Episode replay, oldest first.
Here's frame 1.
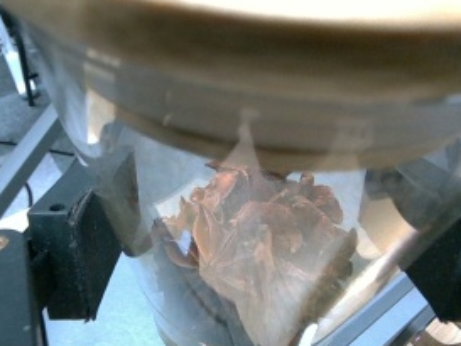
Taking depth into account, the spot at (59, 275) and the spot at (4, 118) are 64 inches apart.
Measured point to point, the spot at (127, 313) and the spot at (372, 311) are 5 inches apart.
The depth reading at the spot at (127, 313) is 8 inches.
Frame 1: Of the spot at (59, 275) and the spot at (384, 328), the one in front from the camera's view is the spot at (59, 275).
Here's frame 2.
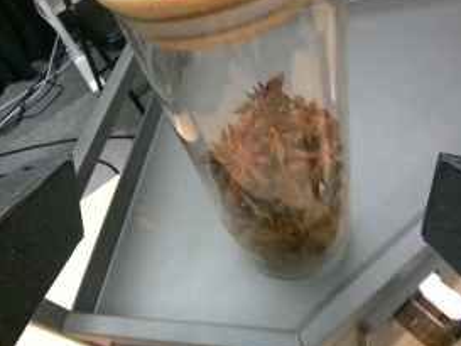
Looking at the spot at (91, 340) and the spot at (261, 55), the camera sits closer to the spot at (261, 55).
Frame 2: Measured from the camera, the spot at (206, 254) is 8 inches away.
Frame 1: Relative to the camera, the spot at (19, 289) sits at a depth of 2 inches.
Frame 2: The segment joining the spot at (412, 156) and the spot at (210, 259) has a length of 5 inches.
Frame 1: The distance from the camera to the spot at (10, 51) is 64 inches.
